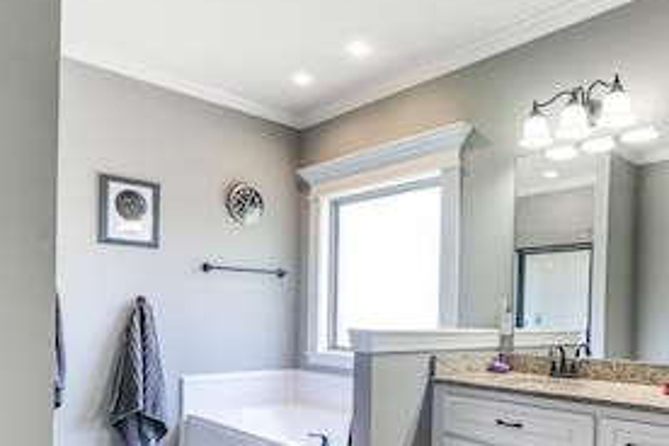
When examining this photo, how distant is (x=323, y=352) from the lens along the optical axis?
4.33m

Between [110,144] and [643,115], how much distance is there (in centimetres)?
303

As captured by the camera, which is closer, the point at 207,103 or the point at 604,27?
the point at 604,27

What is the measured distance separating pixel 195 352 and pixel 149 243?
0.78 metres

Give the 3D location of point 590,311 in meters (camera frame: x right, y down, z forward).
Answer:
(1.25, 0.44, 2.66)

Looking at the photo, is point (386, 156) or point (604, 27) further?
point (386, 156)

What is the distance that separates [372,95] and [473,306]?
165cm

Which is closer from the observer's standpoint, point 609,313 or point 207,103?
point 609,313

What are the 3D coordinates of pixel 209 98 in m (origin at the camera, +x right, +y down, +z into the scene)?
(-0.81, -0.79, 4.31)

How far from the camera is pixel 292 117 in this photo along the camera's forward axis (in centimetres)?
471

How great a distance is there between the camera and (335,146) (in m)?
4.42

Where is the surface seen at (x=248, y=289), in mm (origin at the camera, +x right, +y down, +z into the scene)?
(-605, 532, 4358)

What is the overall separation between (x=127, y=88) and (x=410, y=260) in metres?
2.08

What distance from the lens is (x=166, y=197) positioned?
4035 millimetres

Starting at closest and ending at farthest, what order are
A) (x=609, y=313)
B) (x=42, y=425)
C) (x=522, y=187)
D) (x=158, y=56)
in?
(x=42, y=425) → (x=609, y=313) → (x=522, y=187) → (x=158, y=56)

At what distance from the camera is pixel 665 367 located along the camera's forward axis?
2.32m

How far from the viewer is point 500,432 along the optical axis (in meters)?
2.27

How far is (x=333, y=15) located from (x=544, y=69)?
1.14 meters

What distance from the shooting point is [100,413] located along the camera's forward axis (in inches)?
141

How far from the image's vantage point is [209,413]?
392cm

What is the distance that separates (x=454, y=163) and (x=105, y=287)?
2.26 metres

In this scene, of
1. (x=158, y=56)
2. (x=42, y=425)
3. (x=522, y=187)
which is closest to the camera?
(x=42, y=425)

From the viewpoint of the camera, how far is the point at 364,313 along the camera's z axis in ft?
14.0
